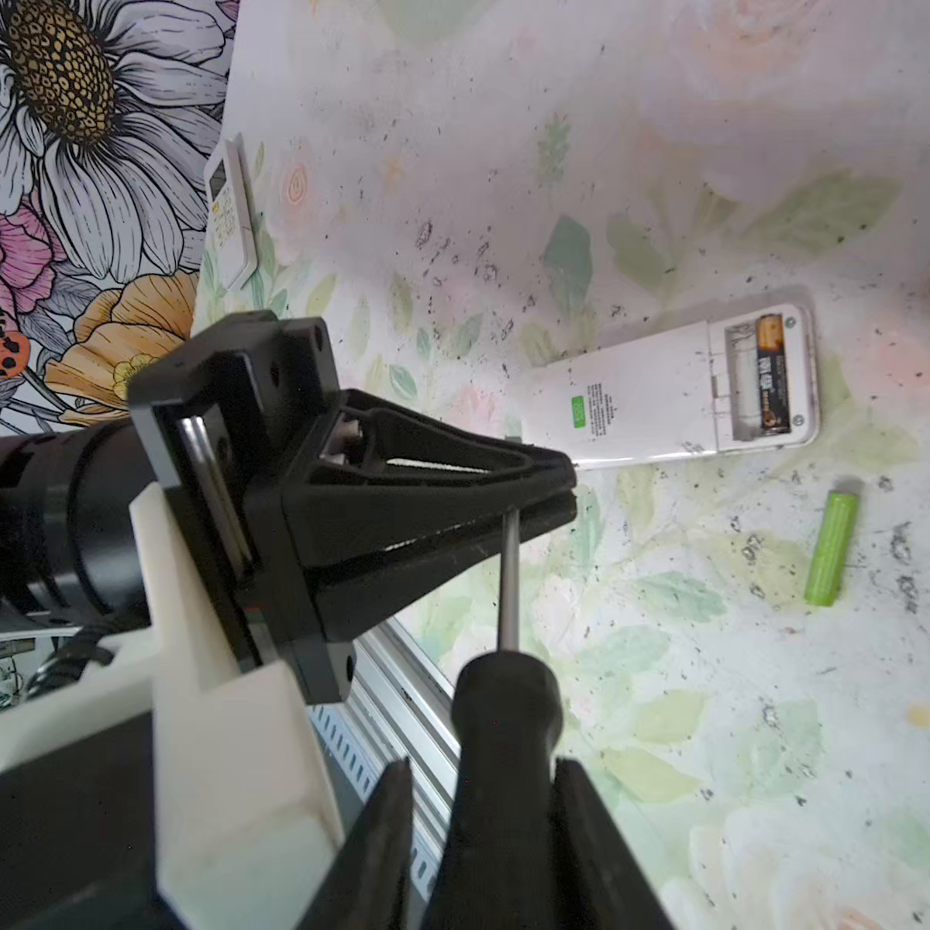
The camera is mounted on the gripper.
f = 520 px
To shift a zoomed-in viewing window from the white remote control over to the lime-green battery at (831, 552), would the window move left or right?
Answer:
right
Relative to the gripper, which way, right or left in the camera view, is the white remote control's sideways misalignment?
Answer:
right
If this photo were rotated 180 degrees, which would then sit nearer the bottom edge, the lime-green battery at (831, 552) or the white remote control?
Answer:
the white remote control
To separate the lime-green battery at (831, 552) from the gripper, is it good advice to move the lime-green battery at (831, 552) toward the camera image's left?
Answer:
no
